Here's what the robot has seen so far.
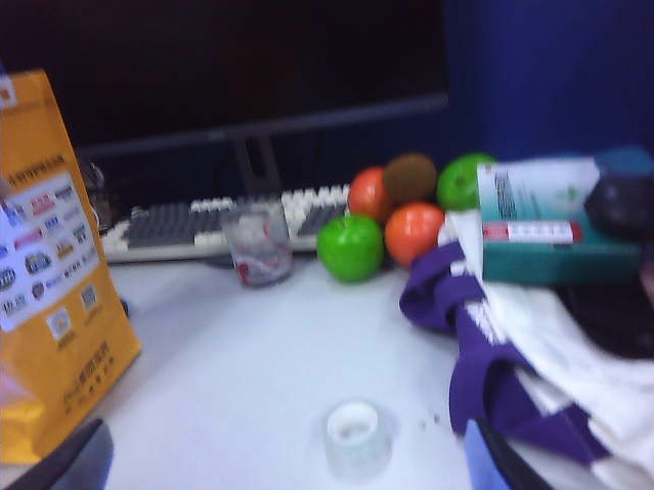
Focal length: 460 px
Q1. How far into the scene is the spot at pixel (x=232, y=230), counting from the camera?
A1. Approx. 556 millimetres

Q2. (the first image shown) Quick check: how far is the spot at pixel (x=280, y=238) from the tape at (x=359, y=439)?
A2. Approx. 296 millimetres

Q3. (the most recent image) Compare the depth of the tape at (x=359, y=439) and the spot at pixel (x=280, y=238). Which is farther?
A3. The spot at pixel (x=280, y=238)

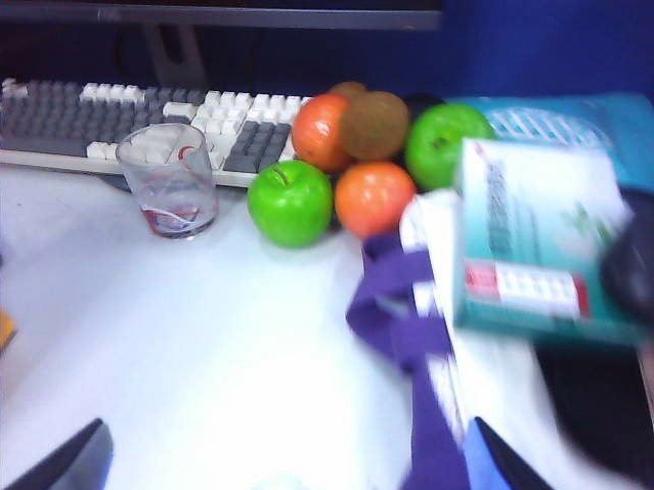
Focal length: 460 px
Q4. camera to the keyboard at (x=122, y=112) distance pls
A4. Approx. 561 millimetres

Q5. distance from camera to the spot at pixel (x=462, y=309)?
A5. Approx. 285 millimetres

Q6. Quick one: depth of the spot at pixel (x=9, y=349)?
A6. Approx. 380 millimetres

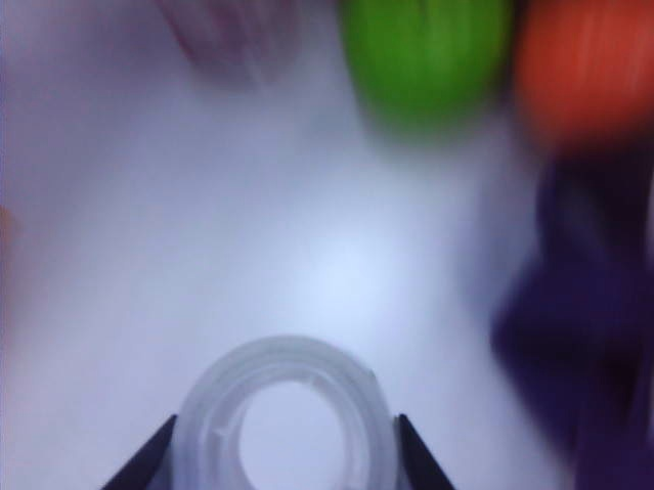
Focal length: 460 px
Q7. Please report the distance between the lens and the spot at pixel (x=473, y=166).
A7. Approx. 259 millimetres

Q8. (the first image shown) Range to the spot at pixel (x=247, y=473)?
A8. Approx. 326 millimetres

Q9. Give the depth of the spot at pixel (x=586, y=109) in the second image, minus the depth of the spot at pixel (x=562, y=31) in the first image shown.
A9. -82 millimetres

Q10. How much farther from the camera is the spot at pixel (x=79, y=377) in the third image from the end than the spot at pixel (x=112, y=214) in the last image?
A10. 118 millimetres

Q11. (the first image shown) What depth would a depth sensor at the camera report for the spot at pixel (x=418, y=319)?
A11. Approx. 432 millimetres

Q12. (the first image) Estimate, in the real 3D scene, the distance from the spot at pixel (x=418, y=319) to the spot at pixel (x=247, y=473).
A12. Approx. 197 millimetres

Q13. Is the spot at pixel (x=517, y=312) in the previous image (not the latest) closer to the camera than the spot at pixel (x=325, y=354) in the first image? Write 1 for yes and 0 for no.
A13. 1

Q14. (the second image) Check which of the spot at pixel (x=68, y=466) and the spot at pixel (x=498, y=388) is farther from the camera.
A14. The spot at pixel (x=498, y=388)

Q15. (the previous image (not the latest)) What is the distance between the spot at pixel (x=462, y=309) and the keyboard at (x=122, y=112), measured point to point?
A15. Approx. 472 millimetres

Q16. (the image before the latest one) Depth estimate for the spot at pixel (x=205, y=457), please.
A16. Approx. 312 millimetres

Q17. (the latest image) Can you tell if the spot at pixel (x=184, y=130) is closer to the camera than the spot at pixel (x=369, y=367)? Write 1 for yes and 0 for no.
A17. 0

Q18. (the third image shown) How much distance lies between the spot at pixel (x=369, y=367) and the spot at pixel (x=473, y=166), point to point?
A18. Approx. 123 millimetres

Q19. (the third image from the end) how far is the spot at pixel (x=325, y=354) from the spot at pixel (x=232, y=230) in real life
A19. Approx. 203 millimetres

